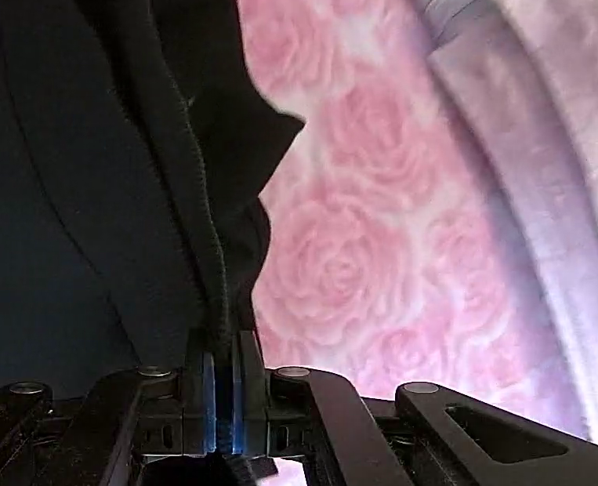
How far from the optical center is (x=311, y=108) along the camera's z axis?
0.503m

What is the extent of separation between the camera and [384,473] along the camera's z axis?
6.9 cm

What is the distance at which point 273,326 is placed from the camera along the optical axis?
1.426ft

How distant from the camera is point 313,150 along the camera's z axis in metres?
0.493

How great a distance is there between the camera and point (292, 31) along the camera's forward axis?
0.510 metres

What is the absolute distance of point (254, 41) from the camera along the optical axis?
48.4cm

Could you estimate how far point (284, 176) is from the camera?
1.546 feet

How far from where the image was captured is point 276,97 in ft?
1.584
